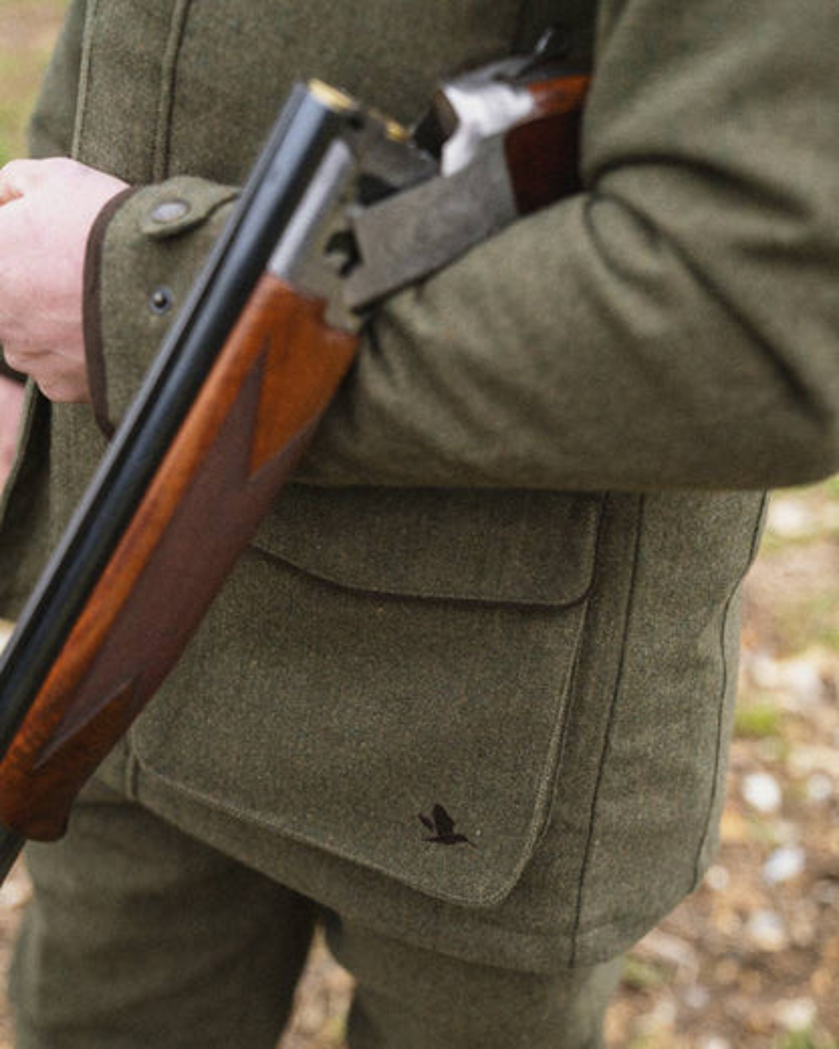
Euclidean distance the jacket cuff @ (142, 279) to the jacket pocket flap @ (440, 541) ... 19 cm
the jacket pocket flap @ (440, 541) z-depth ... 97 cm
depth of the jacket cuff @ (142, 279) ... 93 cm
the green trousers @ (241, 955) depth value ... 127 cm
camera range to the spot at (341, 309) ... 87 cm
